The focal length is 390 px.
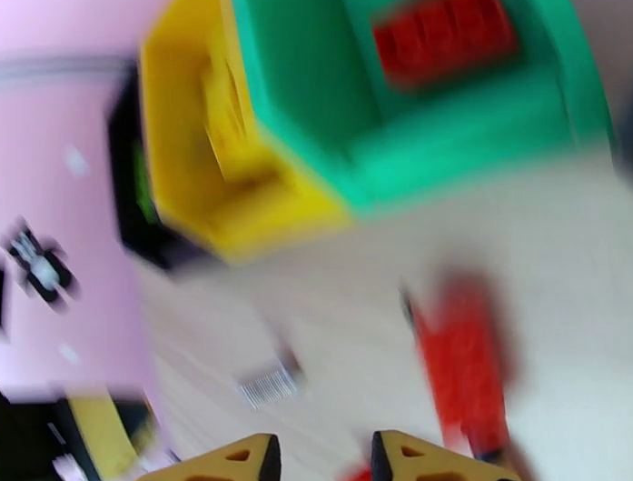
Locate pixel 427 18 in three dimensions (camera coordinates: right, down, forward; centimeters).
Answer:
(4.8, -9.7, 14.0)

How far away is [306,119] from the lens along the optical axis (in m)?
0.149

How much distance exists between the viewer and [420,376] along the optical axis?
0.200 meters

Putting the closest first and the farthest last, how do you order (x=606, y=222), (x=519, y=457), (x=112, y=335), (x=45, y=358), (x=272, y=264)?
(x=606, y=222) < (x=519, y=457) < (x=272, y=264) < (x=45, y=358) < (x=112, y=335)

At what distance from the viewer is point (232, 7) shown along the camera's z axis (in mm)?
151

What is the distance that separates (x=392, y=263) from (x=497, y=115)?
11.0cm

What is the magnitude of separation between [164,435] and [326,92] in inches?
28.01

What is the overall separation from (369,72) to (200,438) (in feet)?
1.636

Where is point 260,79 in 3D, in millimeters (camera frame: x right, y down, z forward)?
(-22, -63, 140)

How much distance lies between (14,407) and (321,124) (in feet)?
0.692

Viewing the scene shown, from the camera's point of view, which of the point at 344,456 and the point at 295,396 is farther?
the point at 295,396

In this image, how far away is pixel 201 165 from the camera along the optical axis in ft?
0.826

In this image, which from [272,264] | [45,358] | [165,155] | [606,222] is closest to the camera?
[606,222]

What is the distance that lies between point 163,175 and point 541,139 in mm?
215

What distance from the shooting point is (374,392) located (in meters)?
0.226

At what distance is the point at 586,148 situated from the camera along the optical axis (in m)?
0.124

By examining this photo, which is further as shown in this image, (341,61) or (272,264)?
(272,264)

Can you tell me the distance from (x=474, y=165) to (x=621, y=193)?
0.221ft

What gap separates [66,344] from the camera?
50.1cm

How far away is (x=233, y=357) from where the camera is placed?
34.8 centimetres

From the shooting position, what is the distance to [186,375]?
0.449 meters

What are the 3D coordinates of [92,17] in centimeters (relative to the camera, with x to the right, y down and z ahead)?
(-28.2, -28.5, 34.7)

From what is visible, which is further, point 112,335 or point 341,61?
point 112,335
